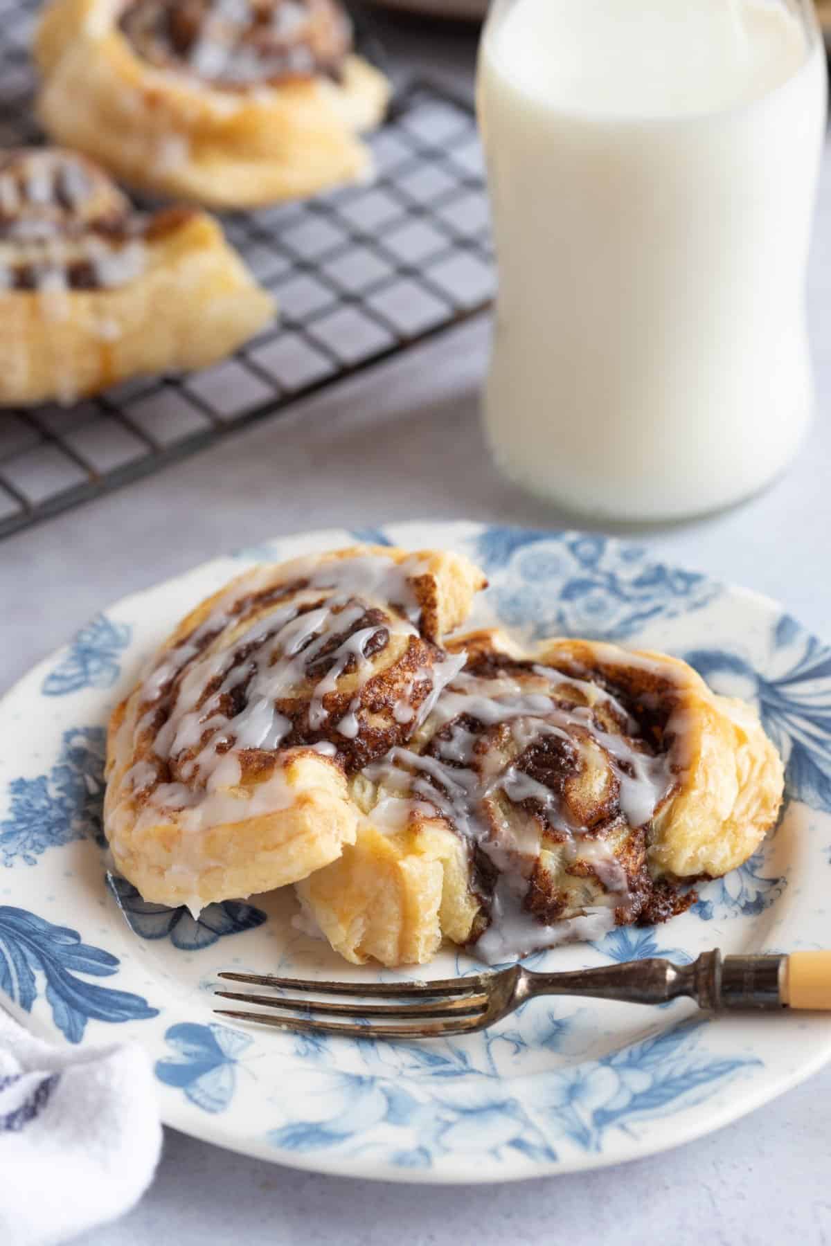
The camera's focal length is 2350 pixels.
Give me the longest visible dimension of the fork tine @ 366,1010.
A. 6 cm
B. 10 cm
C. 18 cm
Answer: A.
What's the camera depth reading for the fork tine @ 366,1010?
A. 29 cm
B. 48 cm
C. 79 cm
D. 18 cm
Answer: B.
